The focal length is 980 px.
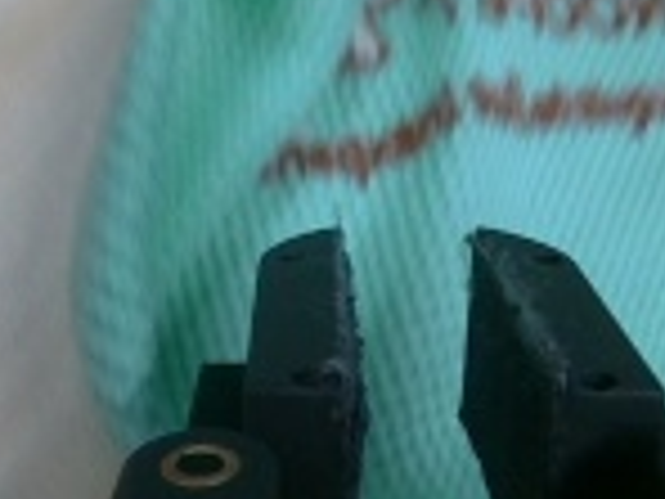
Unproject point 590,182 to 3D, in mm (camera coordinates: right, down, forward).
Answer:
(35, -9, 132)

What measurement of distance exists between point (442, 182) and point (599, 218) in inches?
0.88

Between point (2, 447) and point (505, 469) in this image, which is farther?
point (2, 447)

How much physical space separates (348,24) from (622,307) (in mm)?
54

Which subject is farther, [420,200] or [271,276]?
[420,200]

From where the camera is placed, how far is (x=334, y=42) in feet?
0.439

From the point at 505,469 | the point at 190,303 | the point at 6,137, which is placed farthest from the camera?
the point at 6,137

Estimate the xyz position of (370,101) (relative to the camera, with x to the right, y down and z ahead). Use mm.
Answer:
(5, -20, 130)

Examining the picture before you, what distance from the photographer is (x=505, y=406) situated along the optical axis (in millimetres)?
88

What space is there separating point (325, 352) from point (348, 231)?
40 millimetres

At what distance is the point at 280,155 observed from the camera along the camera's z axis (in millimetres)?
124

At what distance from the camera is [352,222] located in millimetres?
120

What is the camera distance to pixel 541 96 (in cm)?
13.8

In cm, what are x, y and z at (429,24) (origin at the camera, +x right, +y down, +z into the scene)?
(1.4, -3.2, 13.8)

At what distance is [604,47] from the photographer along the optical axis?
0.479 feet

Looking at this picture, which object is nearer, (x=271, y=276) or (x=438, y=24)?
(x=271, y=276)

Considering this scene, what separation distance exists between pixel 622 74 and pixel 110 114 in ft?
0.243

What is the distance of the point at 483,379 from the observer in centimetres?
9.5

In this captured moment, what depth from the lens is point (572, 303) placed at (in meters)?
0.089

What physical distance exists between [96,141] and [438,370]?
5.5 centimetres

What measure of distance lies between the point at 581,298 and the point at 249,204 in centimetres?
4.6

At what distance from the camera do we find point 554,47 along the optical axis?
14.3 centimetres

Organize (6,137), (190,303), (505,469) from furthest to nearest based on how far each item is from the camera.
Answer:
(6,137) → (190,303) → (505,469)
